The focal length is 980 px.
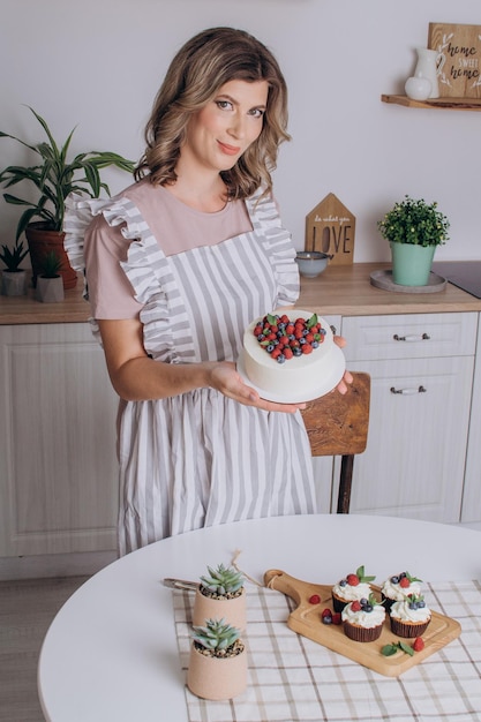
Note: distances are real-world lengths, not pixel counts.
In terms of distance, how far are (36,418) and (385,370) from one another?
3.57 feet

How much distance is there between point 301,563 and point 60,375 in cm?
143

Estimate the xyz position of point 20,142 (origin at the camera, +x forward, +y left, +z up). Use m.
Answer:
(3.07, 0.69, 0.68)

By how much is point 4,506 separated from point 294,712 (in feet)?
6.15

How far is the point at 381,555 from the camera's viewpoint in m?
1.71

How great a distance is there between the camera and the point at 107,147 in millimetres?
3195

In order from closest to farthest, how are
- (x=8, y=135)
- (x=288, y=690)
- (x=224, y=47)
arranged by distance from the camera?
(x=288, y=690)
(x=224, y=47)
(x=8, y=135)

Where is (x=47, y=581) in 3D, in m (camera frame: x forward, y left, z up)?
(3.15, 0.62, -0.71)

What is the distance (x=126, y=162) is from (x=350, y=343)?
87cm

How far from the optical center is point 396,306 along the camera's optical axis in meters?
2.99

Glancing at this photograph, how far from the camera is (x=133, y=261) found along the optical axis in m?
1.76

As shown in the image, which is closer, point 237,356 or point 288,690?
point 288,690

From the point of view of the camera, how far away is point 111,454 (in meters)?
3.04

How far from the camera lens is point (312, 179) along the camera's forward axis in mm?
3393

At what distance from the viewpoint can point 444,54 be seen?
3352 millimetres

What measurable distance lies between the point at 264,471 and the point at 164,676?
59 cm

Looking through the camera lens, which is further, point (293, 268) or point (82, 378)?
point (82, 378)

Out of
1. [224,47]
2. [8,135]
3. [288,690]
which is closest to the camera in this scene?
[288,690]

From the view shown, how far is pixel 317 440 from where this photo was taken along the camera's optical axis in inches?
84.6

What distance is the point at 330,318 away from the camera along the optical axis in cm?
297

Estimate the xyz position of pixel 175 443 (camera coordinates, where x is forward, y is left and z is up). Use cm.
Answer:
(186, 12, -16)

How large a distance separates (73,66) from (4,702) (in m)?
1.91

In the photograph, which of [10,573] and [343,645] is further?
[10,573]
